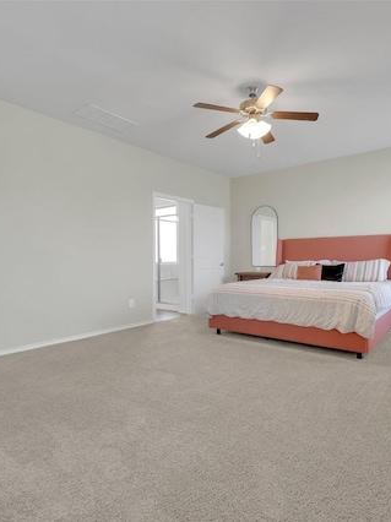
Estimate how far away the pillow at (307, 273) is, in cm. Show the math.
Opposite edges: (296, 272), (321, 272)
Real span: about 37.5 cm
Span in pixels = 321 - 296 = 25 px
Focal length: about 320 px
Depth = focal length * real span / span in pixels = 320 * 37.5 / 25 = 480.0 cm
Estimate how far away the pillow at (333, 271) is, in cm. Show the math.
Opposite edges: (320, 272), (344, 272)
Real span: about 34.6 cm
Span in pixels = 344 - 320 = 24 px
Depth = focal length * real span / span in pixels = 320 * 34.6 / 24 = 461.3 cm
